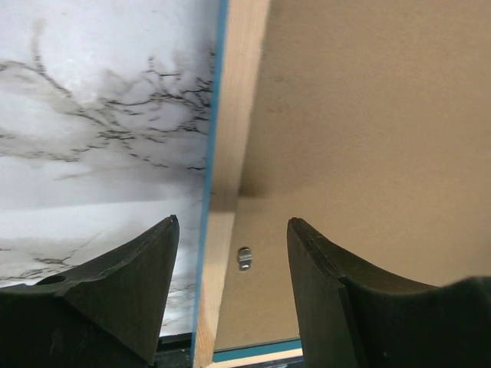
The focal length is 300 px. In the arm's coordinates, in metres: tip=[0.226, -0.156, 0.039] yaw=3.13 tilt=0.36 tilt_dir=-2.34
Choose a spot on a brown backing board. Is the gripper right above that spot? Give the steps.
Brown backing board: at (369, 146)
Spot straight below the gripper: (231, 214)
Error right in the picture ≈ 0.079 m
Error up in the picture ≈ 0.026 m
Picture right, in the arm's axes = (cos(yaw), sin(yaw)) = (cos(3.13), sin(3.13)) = (-1.000, 0.012)
Picture up, in the arm's axes = (-sin(yaw), cos(yaw)) = (-0.012, -1.000)
Move = error right · picture right + error up · picture up = 0.079 · (-1.000, 0.012) + 0.026 · (-0.012, -1.000) = (-0.079, -0.025) m
Goal = tip + move = (0.226, -0.156) + (-0.079, -0.025) = (0.147, -0.181) m
Distance to move = √((-0.079)² + (-0.025)²) = 0.083 m
Lined up (within 0.02 m)? 0.083 ≥ 0.02, so no
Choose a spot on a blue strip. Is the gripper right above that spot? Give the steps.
Blue strip: at (215, 110)
Spot straight below the gripper: (231, 214)
Error right in the picture ≈ -0.003 m
Error up in the picture ≈ 0.053 m
Picture right, in the arm's axes = (cos(yaw), sin(yaw)) = (cos(3.13), sin(3.13)) = (-1.000, 0.012)
Picture up, in the arm's axes = (-sin(yaw), cos(yaw)) = (-0.012, -1.000)
Move = error right · picture right + error up · picture up = -0.003 · (-1.000, 0.012) + 0.053 · (-0.012, -1.000) = (0.002, -0.053) m
Goal = tip + move = (0.226, -0.156) + (0.002, -0.053) = (0.228, -0.209) m
Distance to move = √(0.002² + (-0.053)²) = 0.053 m
Lined up (within 0.02 m)? 0.053 ≥ 0.02, so no
